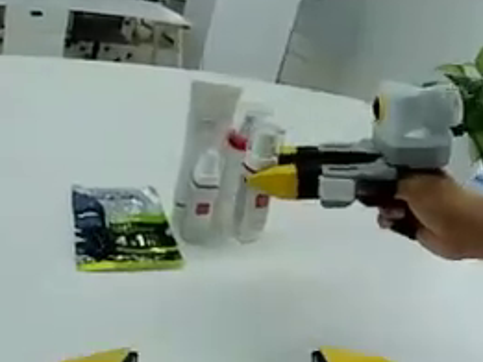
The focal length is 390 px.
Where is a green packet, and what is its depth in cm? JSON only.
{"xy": [123, 228], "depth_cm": 44.9}
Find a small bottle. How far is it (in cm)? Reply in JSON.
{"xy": [200, 198], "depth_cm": 43.4}
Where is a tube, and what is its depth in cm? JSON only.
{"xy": [211, 117], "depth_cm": 42.6}
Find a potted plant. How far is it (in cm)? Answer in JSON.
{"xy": [480, 95], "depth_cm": 87.6}
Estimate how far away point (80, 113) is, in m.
0.72
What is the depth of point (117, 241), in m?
0.42
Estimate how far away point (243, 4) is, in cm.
270.0
